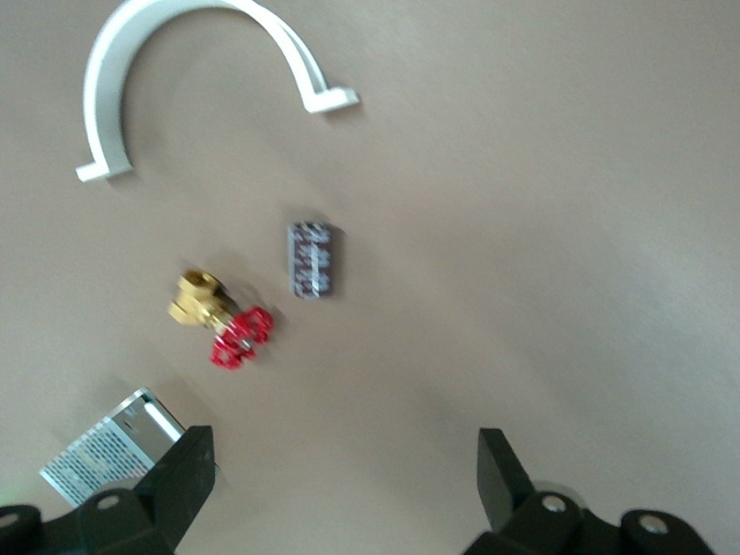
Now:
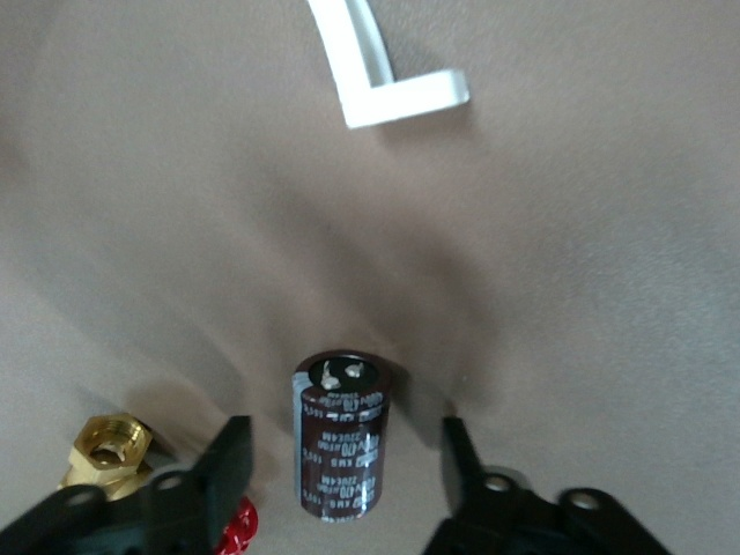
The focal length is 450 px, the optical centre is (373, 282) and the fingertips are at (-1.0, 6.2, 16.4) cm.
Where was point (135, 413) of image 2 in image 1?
[208, 270]
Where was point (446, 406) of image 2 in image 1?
[363, 248]
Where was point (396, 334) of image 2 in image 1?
[336, 211]
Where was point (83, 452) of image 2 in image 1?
[187, 279]
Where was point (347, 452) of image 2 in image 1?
[314, 257]
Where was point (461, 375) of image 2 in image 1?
[367, 230]
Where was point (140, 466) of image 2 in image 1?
[214, 293]
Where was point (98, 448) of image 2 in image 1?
[195, 276]
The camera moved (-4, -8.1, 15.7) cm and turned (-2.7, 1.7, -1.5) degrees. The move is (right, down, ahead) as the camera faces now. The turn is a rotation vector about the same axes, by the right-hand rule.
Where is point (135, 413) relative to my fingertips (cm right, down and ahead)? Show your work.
In image 1: (208, 270)
Lens distortion: small
With the camera's turn undone = (208, 270) rotated by (2.7, -1.7, 1.5) degrees = (193, 244)
Parallax in y = 244 - 413 = -169 px
Pixels from centre = 244 - 282 = -38 px
Depth = (focal length · move down - pixels from centre · move ahead) / parallax = (450 · (-8.1) - (-38) · 15.7) / (-169) = (-3645 - (-596.6)) / (-169) = -3048.4 / (-169) = 18.0 cm
Right of the camera = (x - centre x) · depth / focal length = (135 - 373) · 18.0 / 450 = -9.5 cm
Down from the camera = (y - centre y) · depth / focal length = (413 - 282) · 18.0 / 450 = 5.2 cm
From the fingertips = (right, down, depth) - fingertips = (-9.5, 5.2, 18.0) - (-1.0, 6.2, 16.4) = (-8.5, -1.0, 1.6) cm
Between the fingers? no
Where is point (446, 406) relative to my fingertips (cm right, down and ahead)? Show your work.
In image 1: (363, 248)
Lens distortion: small
With the camera's turn undone = (363, 248) rotated by (2.7, -1.7, 1.5) degrees = (351, 226)
Parallax in y = 226 - 406 = -180 px
Pixels from centre = 226 - 282 = -56 px
Depth = (focal length · move down - pixels from centre · move ahead) / parallax = (450 · (-8.1) - (-56) · 15.7) / (-180) = (-3645 - (-879.2)) / (-180) = -2765.8 / (-180) = 15.4 cm
Right of the camera = (x - centre x) · depth / focal length = (446 - 373) · 15.4 / 450 = 2.5 cm
Down from the camera = (y - centre y) · depth / focal length = (406 - 282) · 15.4 / 450 = 4.2 cm
From the fingertips = (right, down, depth) - fingertips = (2.5, 4.2, 15.4) - (-1.0, 6.2, 16.4) = (3.5, -2.0, -1.0) cm
Between the fingers? no
